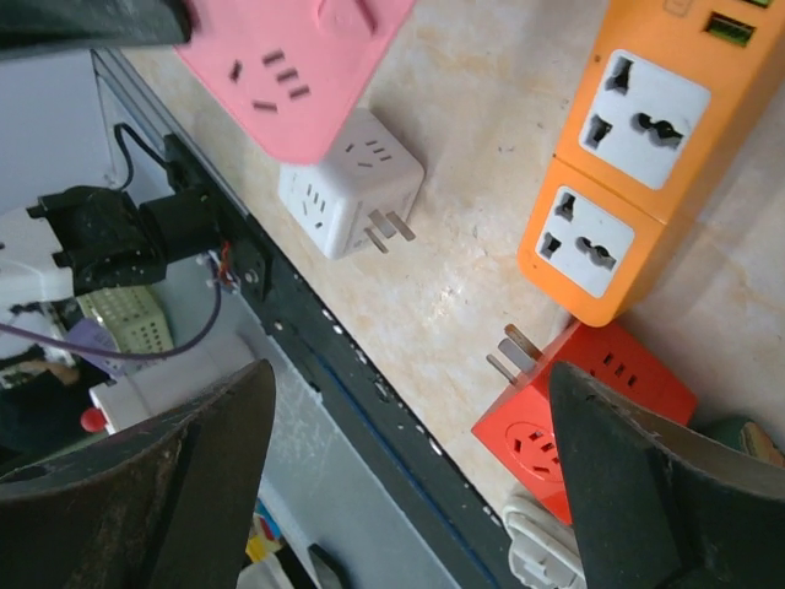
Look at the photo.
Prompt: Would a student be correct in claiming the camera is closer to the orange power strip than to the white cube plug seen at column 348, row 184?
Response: yes

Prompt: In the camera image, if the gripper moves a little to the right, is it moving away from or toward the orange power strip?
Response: toward

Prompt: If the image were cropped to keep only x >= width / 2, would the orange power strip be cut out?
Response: no

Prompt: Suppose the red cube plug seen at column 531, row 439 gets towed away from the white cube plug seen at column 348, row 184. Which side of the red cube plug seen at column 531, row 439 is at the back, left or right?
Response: left

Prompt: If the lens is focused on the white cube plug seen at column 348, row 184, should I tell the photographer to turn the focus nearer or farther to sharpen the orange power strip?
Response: nearer

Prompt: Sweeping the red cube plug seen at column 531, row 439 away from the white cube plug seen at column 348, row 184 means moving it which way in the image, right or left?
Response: right

